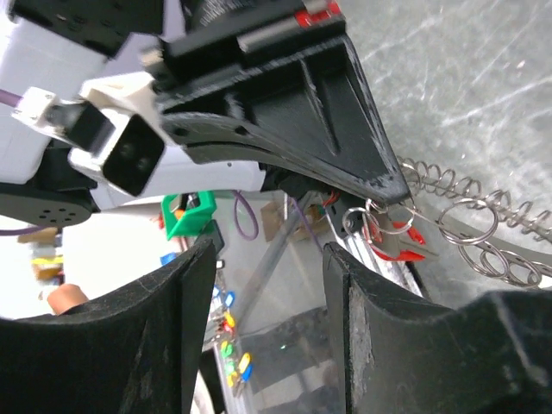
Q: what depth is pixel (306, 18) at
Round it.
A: approx. 15 cm
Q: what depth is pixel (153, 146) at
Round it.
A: approx. 21 cm
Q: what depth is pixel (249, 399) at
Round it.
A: approx. 71 cm
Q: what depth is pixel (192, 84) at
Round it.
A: approx. 16 cm
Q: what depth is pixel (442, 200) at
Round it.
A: approx. 40 cm
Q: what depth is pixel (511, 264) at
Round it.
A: approx. 34 cm
